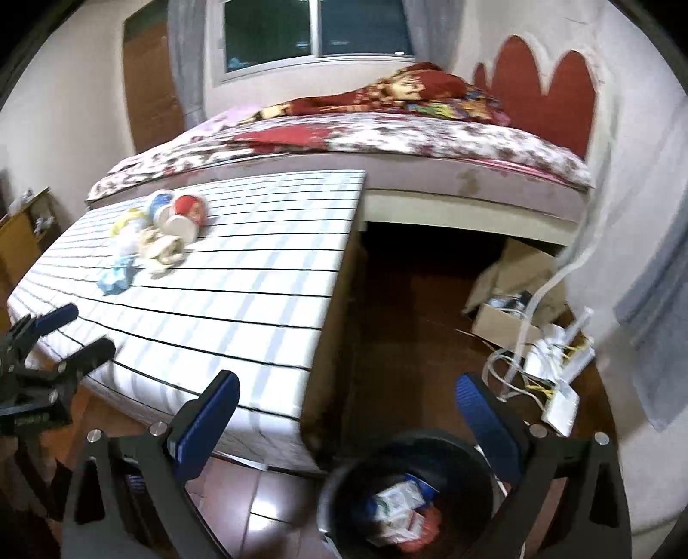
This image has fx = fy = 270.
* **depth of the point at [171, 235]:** 31 centimetres.
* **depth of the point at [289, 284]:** 26 centimetres.
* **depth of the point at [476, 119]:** 96 centimetres.
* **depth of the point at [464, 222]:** 67 centimetres.
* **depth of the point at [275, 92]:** 157 centimetres.
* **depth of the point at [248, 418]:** 16 centimetres.
